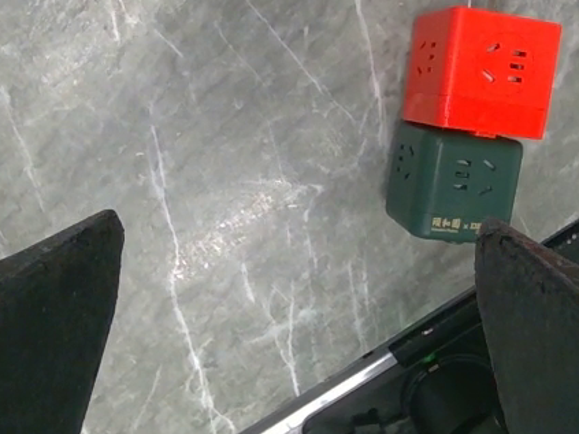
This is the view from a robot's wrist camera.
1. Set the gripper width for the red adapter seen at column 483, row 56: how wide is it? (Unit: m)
Probably around 0.074 meters.
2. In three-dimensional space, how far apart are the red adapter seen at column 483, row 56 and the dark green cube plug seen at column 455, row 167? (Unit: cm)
Estimated: 5.7 centimeters.
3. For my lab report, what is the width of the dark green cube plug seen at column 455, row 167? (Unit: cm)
About 6.7 centimeters across.
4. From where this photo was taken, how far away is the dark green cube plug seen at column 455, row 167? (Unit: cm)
Approximately 30.2 centimeters.
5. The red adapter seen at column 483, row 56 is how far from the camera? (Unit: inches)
Roughly 11.2 inches.
